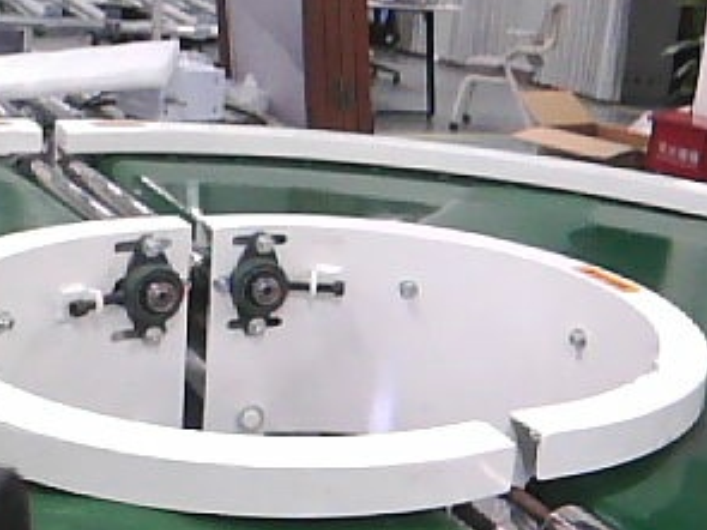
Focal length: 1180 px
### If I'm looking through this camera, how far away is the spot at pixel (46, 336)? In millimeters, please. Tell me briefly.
Somewhere near 1053 millimeters.

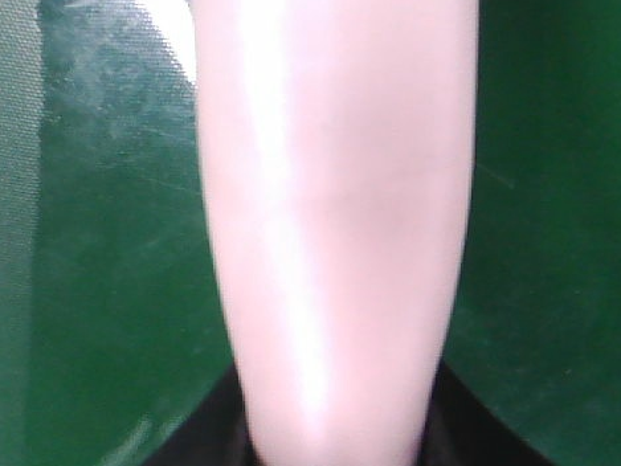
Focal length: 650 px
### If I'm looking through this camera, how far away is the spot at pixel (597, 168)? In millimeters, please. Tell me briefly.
Somewhere near 184 millimeters.

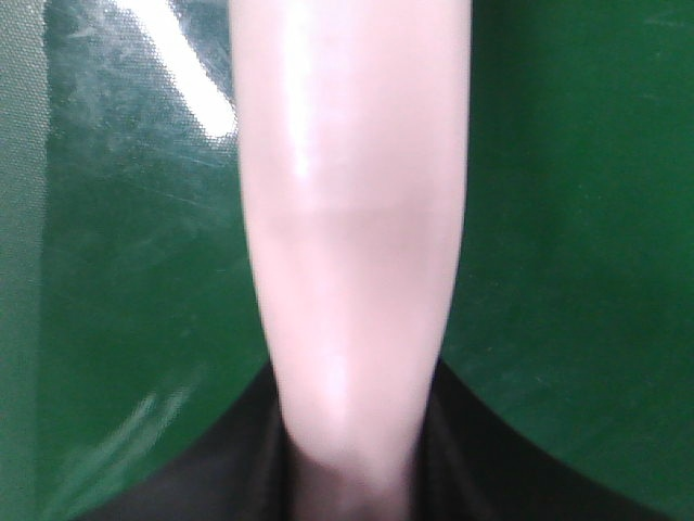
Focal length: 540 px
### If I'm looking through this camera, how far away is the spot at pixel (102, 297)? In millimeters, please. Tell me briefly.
Somewhere near 201 millimeters.

